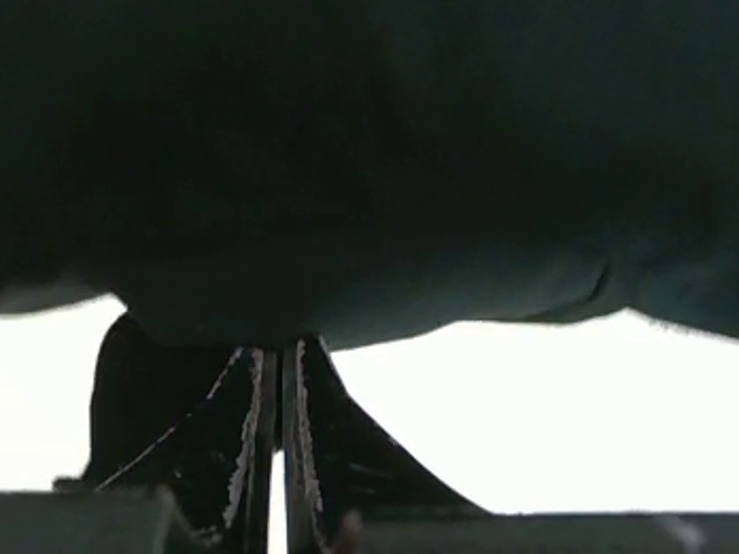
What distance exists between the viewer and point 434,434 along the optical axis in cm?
40.3

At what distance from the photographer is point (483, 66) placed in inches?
8.21

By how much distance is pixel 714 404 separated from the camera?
0.45m

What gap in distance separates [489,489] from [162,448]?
359mm

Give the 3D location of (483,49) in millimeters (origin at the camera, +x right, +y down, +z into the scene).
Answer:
(28, -56, 207)

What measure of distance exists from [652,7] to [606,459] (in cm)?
29.2

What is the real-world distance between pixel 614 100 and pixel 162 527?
193 mm

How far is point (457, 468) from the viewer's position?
0.42 m

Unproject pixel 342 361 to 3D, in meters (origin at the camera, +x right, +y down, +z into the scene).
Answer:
(-0.013, 0.037, 0.372)

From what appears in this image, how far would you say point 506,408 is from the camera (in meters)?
0.41

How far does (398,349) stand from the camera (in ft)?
1.24

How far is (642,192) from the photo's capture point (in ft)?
0.71

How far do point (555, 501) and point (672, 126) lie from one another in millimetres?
280

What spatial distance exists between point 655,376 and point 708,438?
2.25 inches

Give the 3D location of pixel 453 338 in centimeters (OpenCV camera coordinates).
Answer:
(3.7, 2.8, 38.4)

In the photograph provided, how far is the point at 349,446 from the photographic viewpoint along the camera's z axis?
9.0 cm

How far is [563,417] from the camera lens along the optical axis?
16.56 inches
